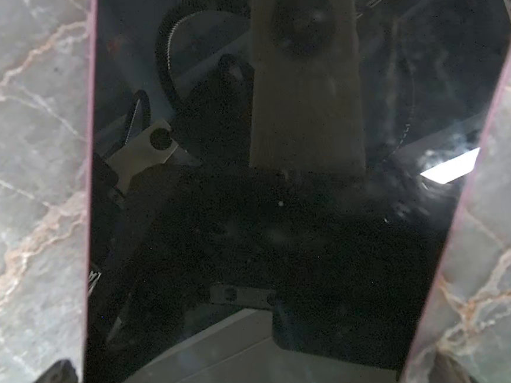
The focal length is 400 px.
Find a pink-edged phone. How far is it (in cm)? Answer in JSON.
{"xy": [290, 153], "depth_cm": 7.9}
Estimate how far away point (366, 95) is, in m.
0.076
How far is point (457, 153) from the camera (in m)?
0.078
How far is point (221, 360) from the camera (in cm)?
9.3
